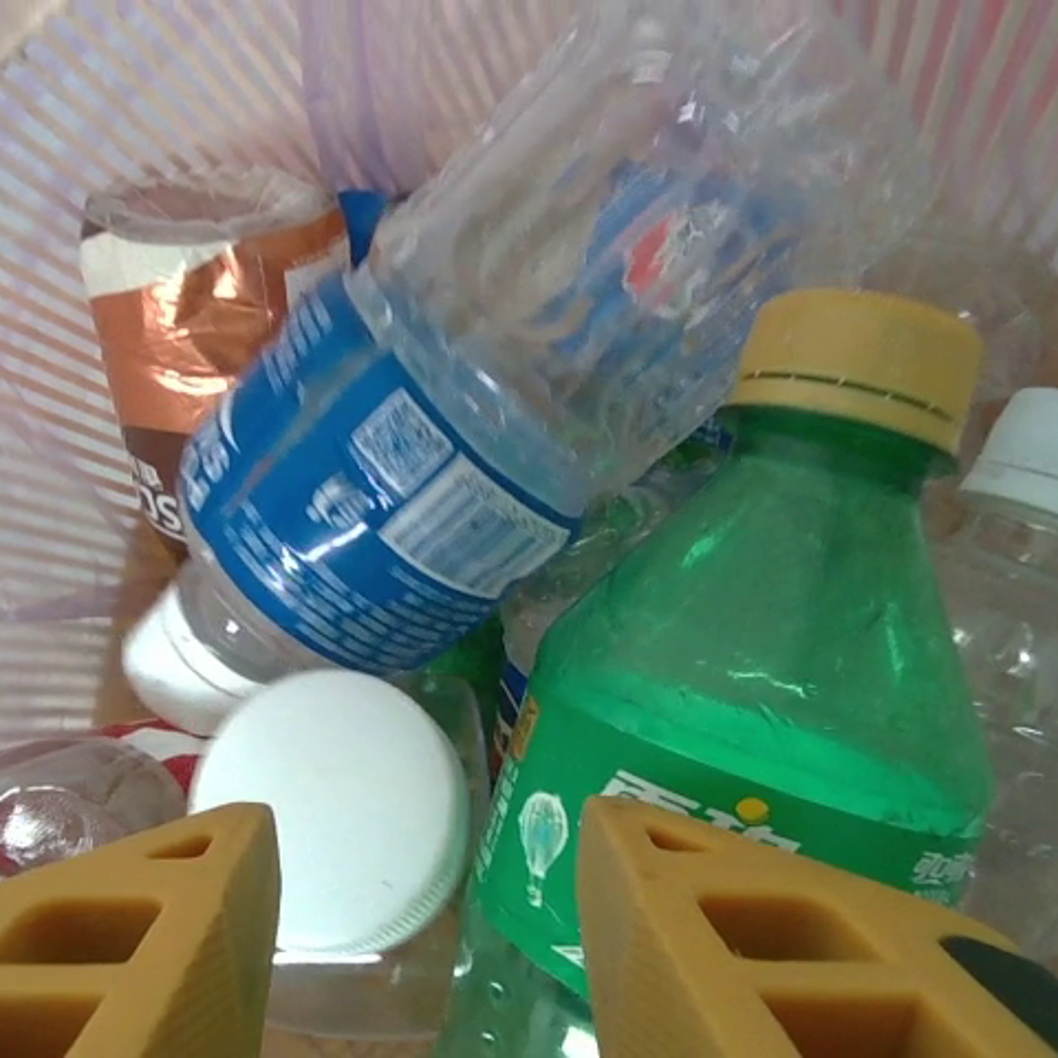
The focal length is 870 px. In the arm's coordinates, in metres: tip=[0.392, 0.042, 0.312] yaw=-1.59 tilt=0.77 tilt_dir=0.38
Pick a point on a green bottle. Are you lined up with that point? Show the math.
Green bottle: pixel (752, 730)
Where the gripper would land if it went straight down: (499, 821)
Offset right in the picture ≈ 0.034 m
Offset up in the picture ≈ 0.012 m
Picture right, in the arm's axes = (cos(yaw), sin(yaw)) = (cos(-1.59), sin(-1.59)) = (-0.019, -1.000)
Picture up, in the arm's axes = (-sin(yaw), cos(yaw)) = (1.000, -0.019)
Move = offset right · picture right + offset up · picture up = 0.034 · (-0.019, -1.000) + 0.012 · (1.000, -0.019) = (0.011, -0.034) m
New position = tip + move = (0.392, 0.042) + (0.011, -0.034) = (0.403, 0.008) m
Length of the move = √(0.011² + (-0.034)²) = 0.036 m
Lined up (within 0.02 m)? 0.036 ≥ 0.02, so no
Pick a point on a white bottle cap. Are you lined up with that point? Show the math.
White bottle cap: pixel (336, 805)
Where the gripper would land if it went straight down: (499, 821)
Offset right in the picture ≈ -0.024 m
Offset up in the picture ≈ 0.002 m
Picture right, in the arm's axes = (cos(yaw), sin(yaw)) = (cos(-1.59), sin(-1.59)) = (-0.019, -1.000)
Picture up, in the arm's axes = (-sin(yaw), cos(yaw)) = (1.000, -0.019)
Move = offset right · picture right + offset up · picture up = -0.024 · (-0.019, -1.000) + 0.002 · (1.000, -0.019) = (0.002, 0.024) m
New position = tip + move = (0.392, 0.042) + (0.002, 0.024) = (0.394, 0.066) m
Length of the move = √(0.002² + 0.024²) = 0.024 m
Lined up (within 0.02 m)? 0.024 ≥ 0.02, so no
